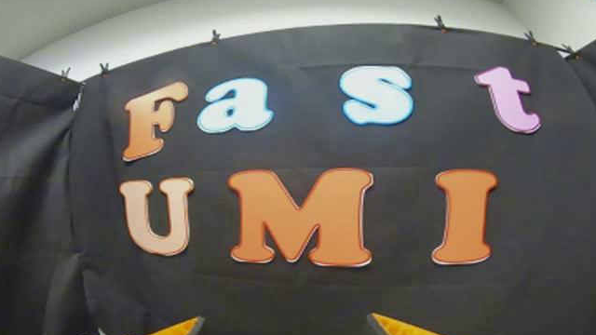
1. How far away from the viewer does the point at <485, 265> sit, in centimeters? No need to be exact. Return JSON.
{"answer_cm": 66}
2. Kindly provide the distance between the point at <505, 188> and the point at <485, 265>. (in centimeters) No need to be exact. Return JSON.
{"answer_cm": 24}
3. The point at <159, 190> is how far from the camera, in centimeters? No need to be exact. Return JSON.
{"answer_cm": 88}
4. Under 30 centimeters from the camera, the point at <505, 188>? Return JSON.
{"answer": false}
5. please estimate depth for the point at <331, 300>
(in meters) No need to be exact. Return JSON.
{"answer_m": 0.73}
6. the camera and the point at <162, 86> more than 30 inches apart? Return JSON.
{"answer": true}
